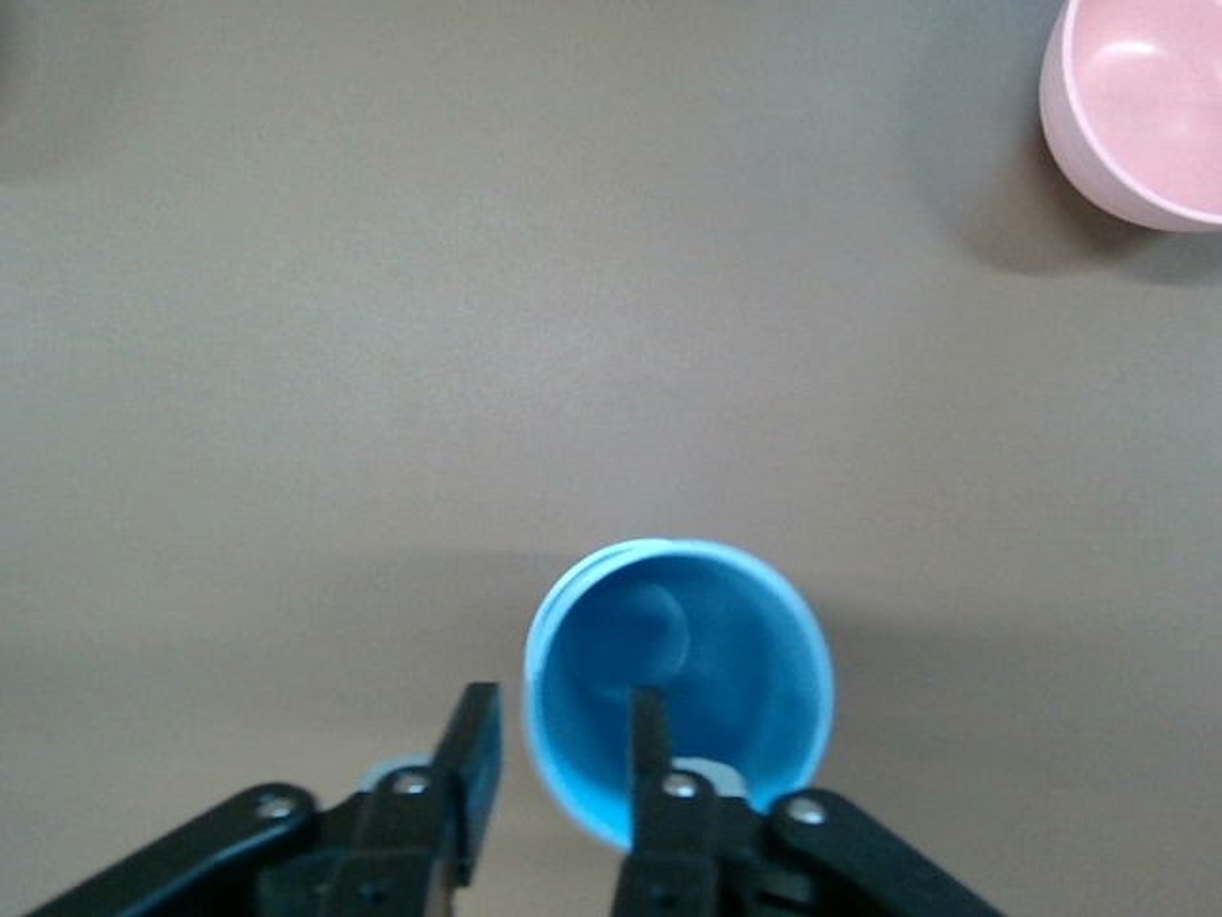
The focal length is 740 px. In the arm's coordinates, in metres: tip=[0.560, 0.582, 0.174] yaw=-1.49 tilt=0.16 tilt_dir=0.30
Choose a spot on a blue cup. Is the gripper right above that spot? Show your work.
Blue cup: pixel (694, 619)
Where the gripper would land: (598, 626)
Gap right in the image ≈ 0.037 m
Gap up in the image ≈ 0.003 m
Image right, in the arm's axes = (cos(yaw), sin(yaw)) = (cos(-1.49), sin(-1.49)) = (0.081, -0.997)
Image up, in the arm's axes = (-sin(yaw), cos(yaw)) = (0.997, 0.081)
Move = gap right × image right + gap up × image up = 0.037 × (0.081, -0.997) + 0.003 × (0.997, 0.081) = (0.006, -0.037) m
Target = tip + move = (0.560, 0.582) + (0.006, -0.037) = (0.566, 0.545) m
Length of the move = √(0.006² + (-0.037)²) = 0.037 m
Lined up (within 0.02 m)? 0.037 ≥ 0.02, so no
